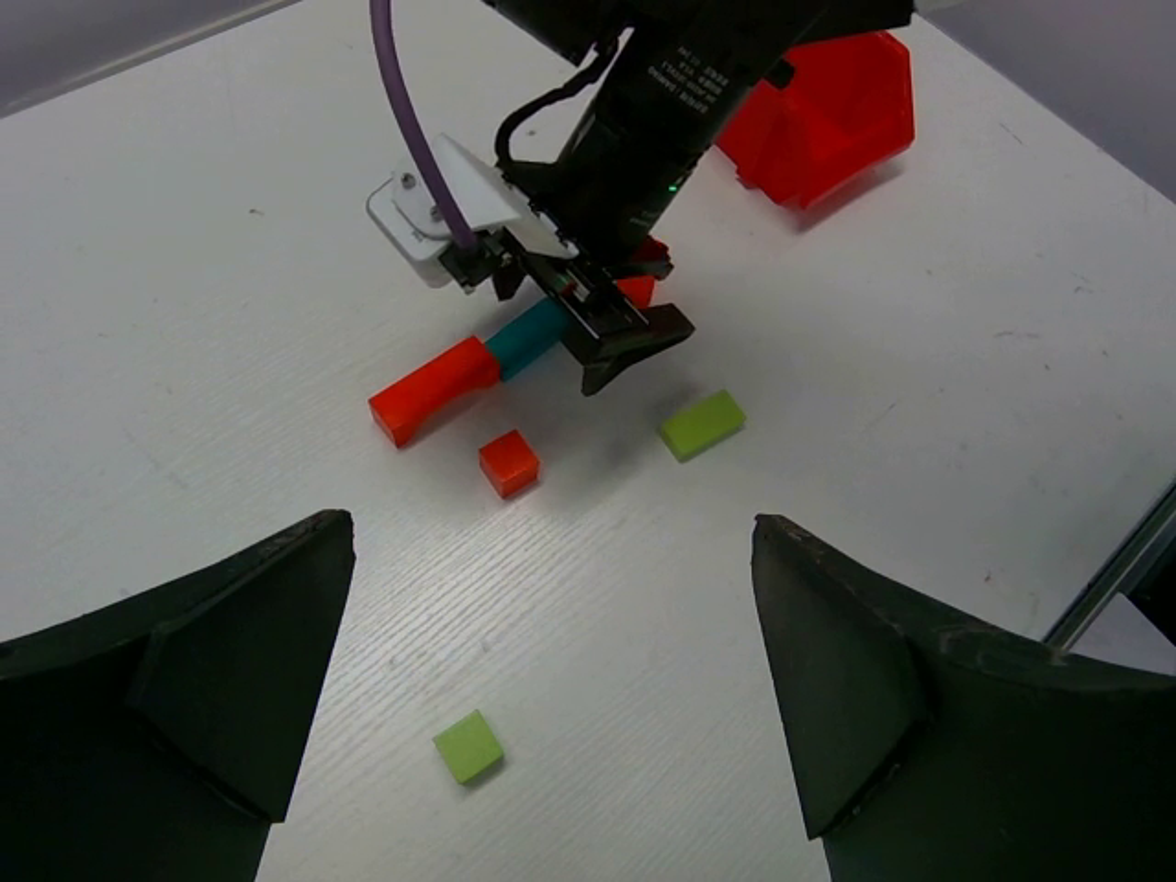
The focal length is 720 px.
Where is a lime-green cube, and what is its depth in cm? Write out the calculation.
Location: (467, 745)
Edge pixels: (455, 725), (483, 771)
Apparent size = sqrt((483 - 455)**2 + (771 - 725)**2) = 54 px
Actual size ~ 2.5 cm
Distance = focal length * actual size / apparent size = 720 * 2.5 / 54 = 33.3 cm
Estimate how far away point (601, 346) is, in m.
0.32
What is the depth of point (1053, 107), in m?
0.65
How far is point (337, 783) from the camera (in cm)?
35.1
